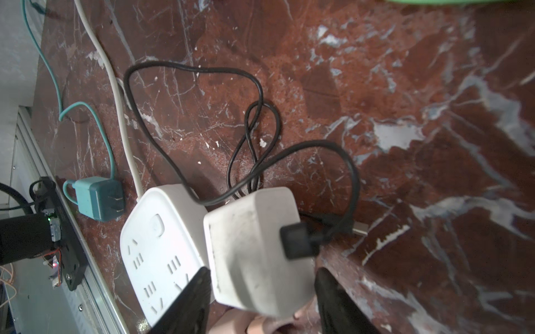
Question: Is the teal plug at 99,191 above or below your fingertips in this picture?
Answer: Above.

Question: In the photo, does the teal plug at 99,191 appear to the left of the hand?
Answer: Yes.

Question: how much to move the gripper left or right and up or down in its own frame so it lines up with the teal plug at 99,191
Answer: Left 17.3 centimetres, down 2.7 centimetres.

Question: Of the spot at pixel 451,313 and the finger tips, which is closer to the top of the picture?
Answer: The finger tips.

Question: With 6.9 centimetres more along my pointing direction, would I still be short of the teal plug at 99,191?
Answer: Yes.

